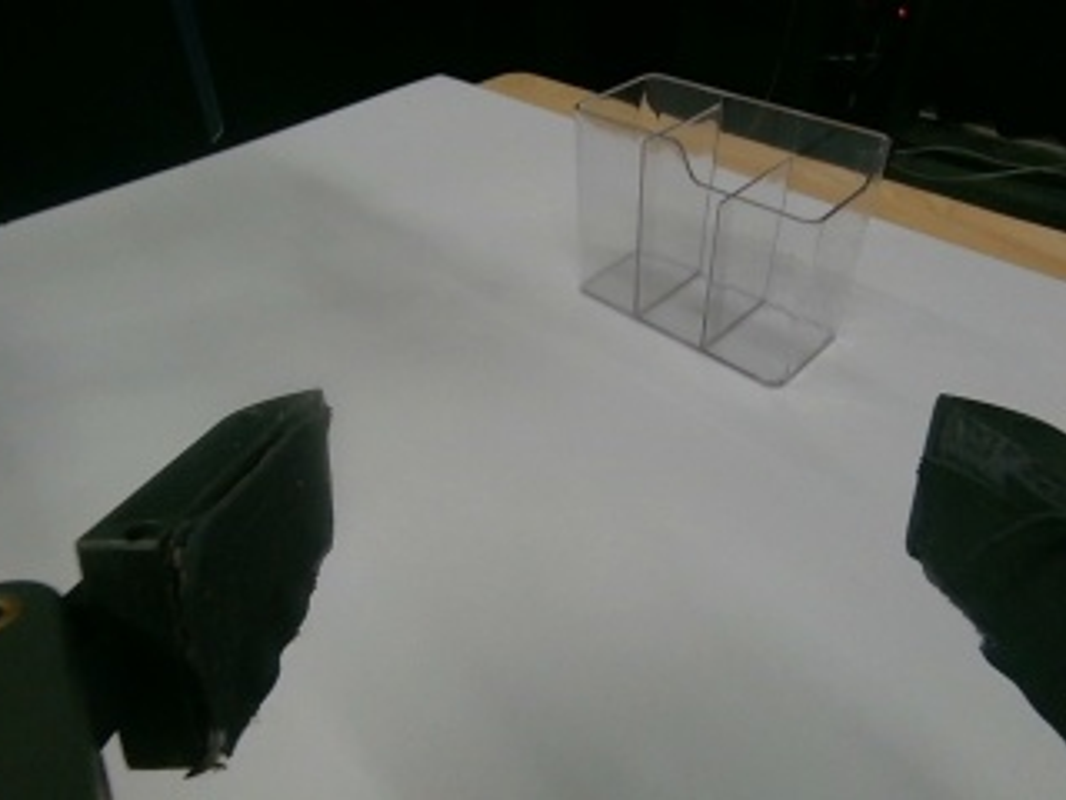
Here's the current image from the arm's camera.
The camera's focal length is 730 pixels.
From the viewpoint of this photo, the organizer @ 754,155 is 33.8 centimetres away.
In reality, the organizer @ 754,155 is 13.0 centimetres wide.
